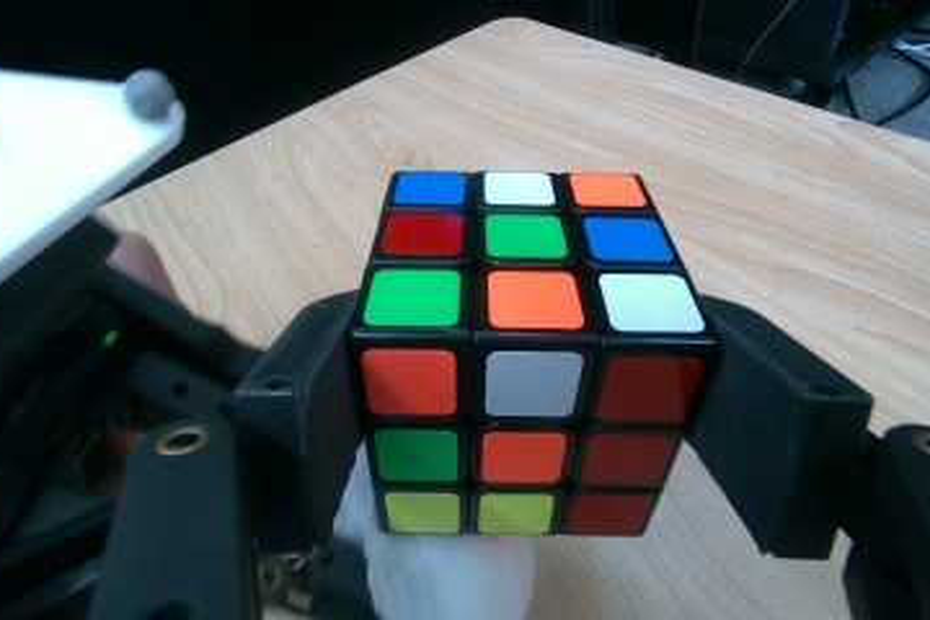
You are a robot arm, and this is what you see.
Measured across, the puzzle cube comes to 5 cm.
The distance from the camera to the puzzle cube is 8 cm.
